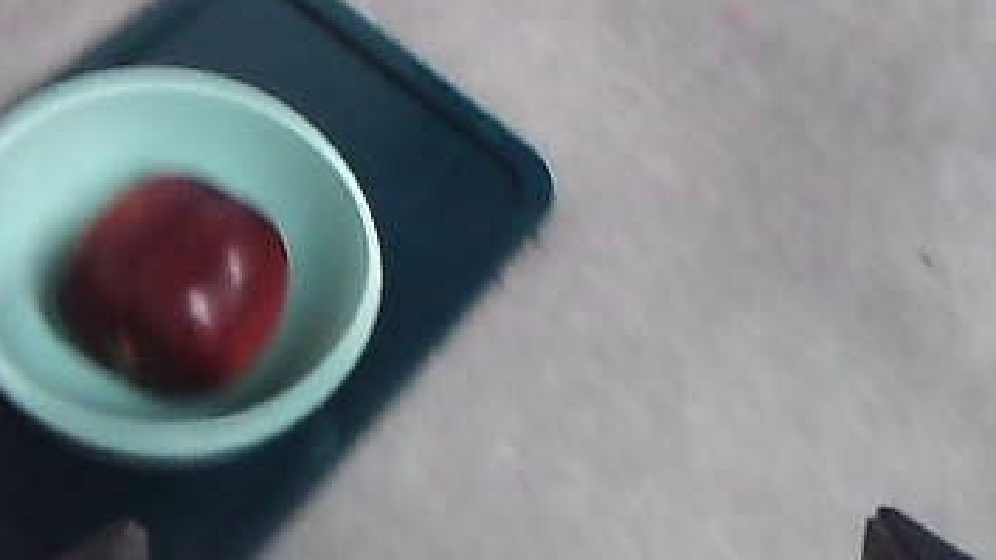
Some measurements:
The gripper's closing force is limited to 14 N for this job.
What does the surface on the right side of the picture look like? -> Plain, light grey surface
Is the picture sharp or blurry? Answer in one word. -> Blurry
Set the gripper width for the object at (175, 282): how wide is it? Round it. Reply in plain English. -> The true width of the object at (175, 282) is 6 cm.
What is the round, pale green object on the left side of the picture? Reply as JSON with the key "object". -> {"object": "bowl"}
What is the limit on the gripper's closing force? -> 14 N
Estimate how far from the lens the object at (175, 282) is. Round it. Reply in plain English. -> The object at (175, 282) is at a depth of 37 cm.
